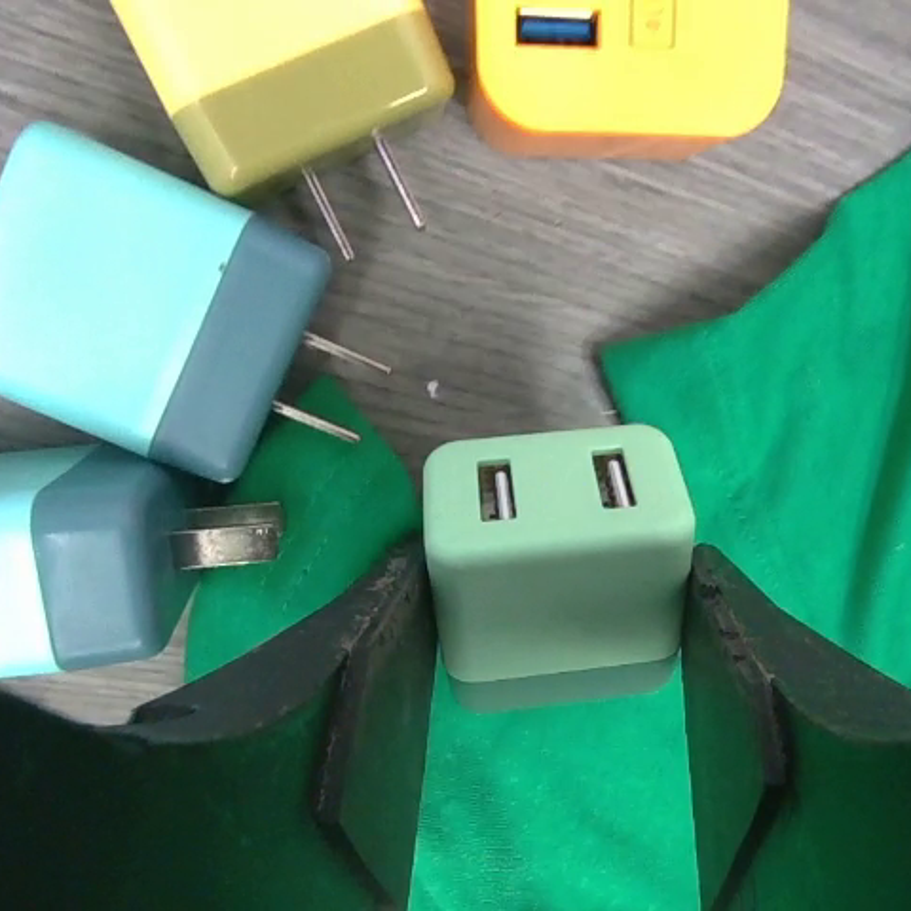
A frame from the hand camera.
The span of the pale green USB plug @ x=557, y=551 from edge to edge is 3.9 cm.
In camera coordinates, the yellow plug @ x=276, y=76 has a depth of 11.5 cm.
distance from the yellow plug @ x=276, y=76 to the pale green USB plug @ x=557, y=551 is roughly 7.8 cm
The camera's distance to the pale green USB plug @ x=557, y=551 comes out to 11.9 cm.
